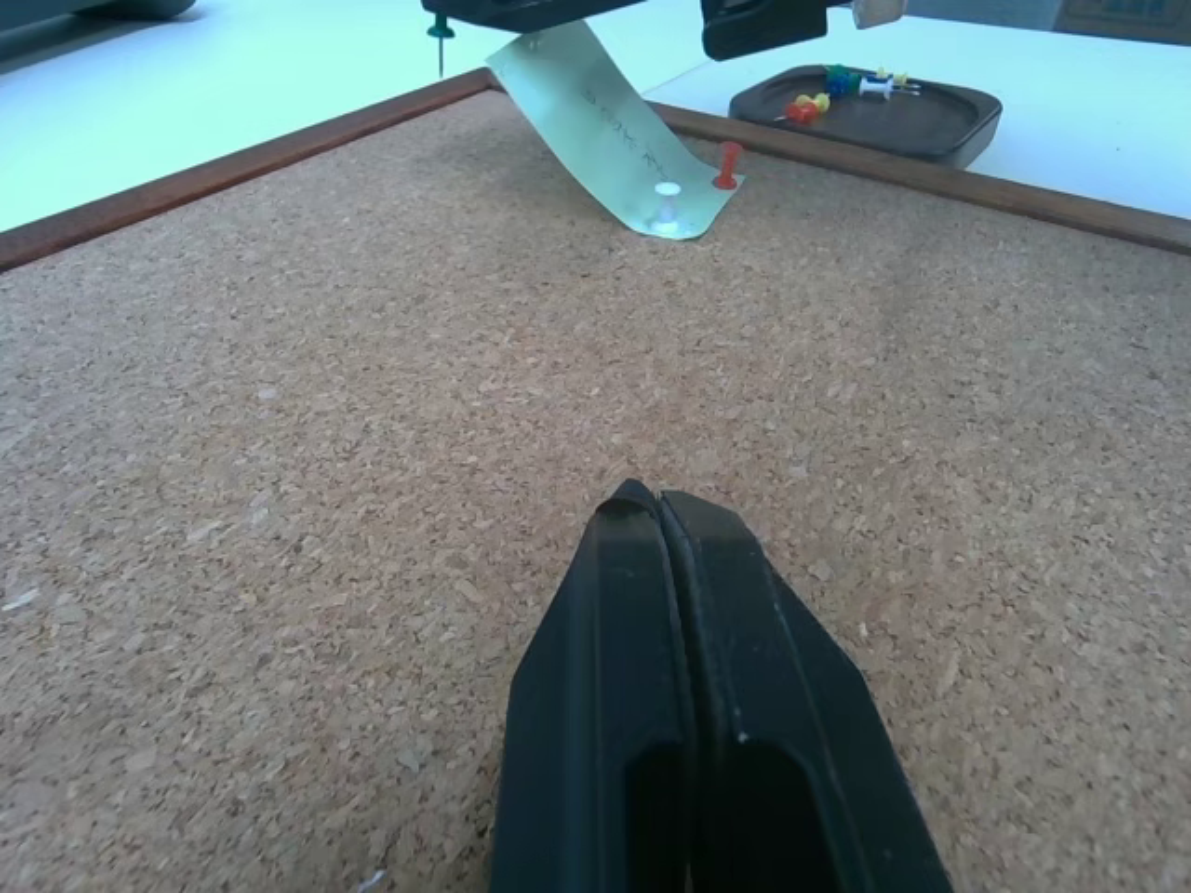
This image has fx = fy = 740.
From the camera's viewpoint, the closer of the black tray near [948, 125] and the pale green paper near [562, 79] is the pale green paper.
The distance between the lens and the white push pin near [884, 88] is 29.6 centimetres.
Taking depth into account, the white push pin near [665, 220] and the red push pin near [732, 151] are 4.9 centimetres apart.
